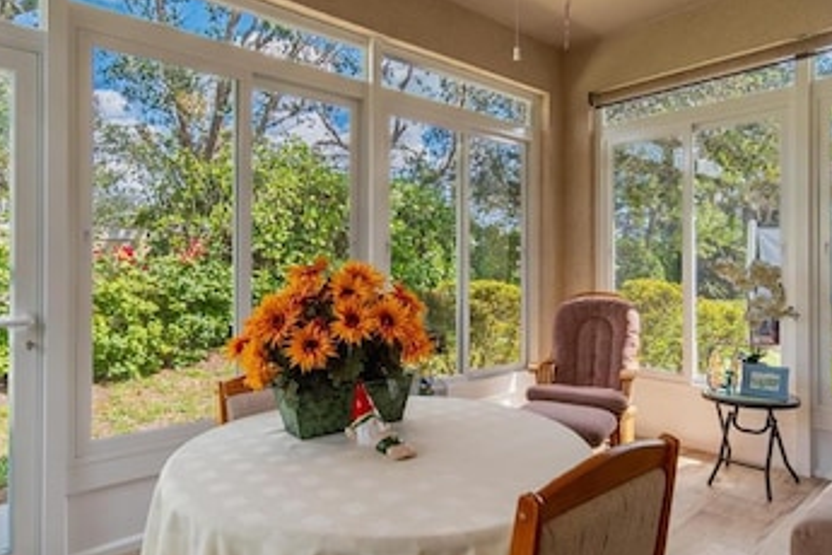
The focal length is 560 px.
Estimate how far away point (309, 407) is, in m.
1.468
